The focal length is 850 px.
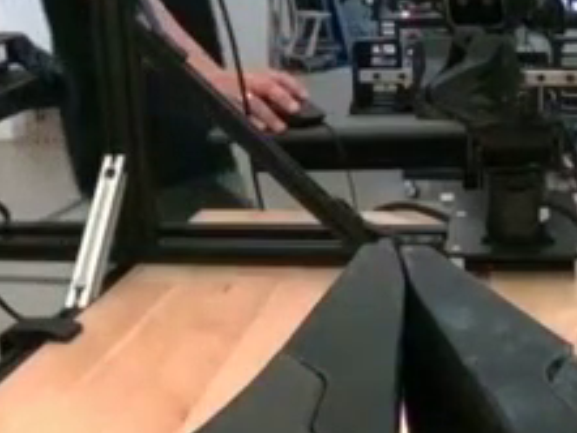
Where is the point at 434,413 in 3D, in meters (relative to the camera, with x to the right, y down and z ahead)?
(0.015, 0.020, 0.087)

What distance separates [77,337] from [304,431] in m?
0.648

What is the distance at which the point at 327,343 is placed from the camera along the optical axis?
78 millimetres

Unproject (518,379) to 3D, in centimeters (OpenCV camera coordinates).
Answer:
(1.9, 1.3, 7.1)

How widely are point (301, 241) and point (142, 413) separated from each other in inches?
11.95

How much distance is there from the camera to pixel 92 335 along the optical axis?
0.682 metres

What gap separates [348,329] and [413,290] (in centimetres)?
1.3

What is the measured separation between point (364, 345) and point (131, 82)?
73.6 centimetres

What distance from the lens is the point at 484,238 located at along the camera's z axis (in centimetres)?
76.6

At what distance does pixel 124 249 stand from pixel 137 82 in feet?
0.530

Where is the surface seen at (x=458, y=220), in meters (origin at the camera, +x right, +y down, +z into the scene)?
(0.162, 0.003, 0.807)

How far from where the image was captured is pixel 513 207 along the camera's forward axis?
2.470ft

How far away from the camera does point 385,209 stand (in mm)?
963

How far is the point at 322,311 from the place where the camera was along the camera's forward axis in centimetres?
8.6

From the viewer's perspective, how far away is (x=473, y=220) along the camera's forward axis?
2.645 feet

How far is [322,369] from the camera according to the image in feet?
0.239

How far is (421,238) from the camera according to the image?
0.815m
